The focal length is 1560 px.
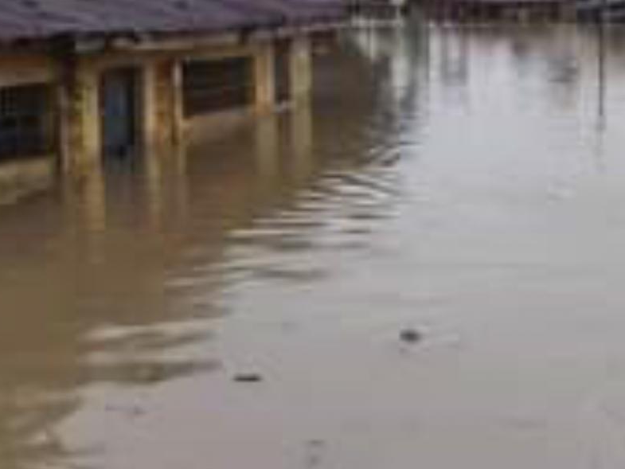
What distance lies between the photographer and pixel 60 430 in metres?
8.52

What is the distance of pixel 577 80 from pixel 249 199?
23130mm

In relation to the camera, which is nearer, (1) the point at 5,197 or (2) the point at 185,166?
(1) the point at 5,197

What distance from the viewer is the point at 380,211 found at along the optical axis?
16793mm

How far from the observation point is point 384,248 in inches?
565

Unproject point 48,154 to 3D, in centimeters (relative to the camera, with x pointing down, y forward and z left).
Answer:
(-104, 1991, 339)

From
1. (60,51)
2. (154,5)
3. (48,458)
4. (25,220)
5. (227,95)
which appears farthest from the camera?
(227,95)

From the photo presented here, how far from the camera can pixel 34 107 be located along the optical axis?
19.8 m

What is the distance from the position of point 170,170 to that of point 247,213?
4277 mm

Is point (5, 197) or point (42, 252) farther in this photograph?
point (5, 197)

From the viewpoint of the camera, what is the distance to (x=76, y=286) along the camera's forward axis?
1280cm

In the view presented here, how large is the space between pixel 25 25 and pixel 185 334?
302 inches

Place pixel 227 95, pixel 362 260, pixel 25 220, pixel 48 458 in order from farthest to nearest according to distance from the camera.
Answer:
pixel 227 95 → pixel 25 220 → pixel 362 260 → pixel 48 458

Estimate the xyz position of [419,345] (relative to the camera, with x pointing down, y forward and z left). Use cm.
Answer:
(74, 1044, -71)

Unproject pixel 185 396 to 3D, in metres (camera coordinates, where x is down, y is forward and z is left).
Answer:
(0.96, 9.17, 0.75)

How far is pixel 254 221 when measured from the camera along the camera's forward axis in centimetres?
1631

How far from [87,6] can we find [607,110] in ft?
42.0

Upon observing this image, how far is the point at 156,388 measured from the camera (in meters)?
9.40

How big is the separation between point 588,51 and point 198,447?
50100mm

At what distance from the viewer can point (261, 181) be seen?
1989cm

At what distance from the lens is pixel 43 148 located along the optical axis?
19907 mm

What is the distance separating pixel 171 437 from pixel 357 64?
41.4 m

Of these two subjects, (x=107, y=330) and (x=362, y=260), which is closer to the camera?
(x=107, y=330)
